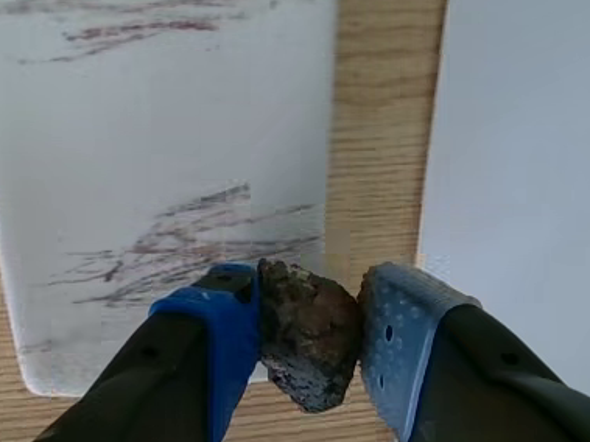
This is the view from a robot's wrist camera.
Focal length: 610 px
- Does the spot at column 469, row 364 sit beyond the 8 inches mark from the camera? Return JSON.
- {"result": false}
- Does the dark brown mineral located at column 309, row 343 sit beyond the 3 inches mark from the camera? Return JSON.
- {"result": true}
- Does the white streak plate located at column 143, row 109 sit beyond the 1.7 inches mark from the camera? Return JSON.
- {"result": true}
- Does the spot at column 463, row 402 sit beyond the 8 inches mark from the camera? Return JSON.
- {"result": false}
